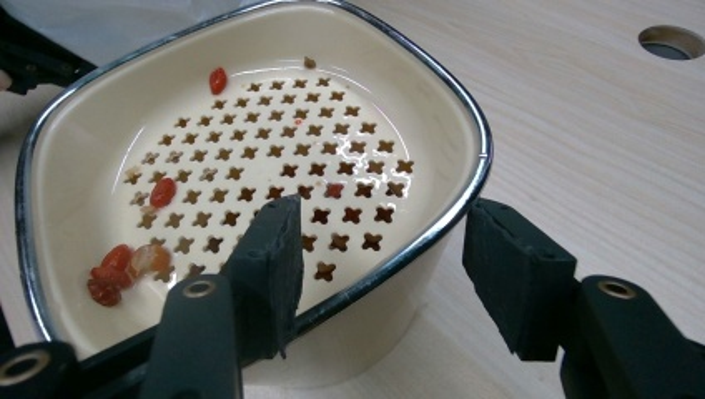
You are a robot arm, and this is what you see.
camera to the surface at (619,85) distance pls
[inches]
11.5 in
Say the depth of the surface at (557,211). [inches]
9.3 in
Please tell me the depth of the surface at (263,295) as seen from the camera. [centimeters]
7.1 cm
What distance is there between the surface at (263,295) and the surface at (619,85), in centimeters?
34.0 cm
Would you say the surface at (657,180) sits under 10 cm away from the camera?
No
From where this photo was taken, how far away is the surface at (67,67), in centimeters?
28.3 cm
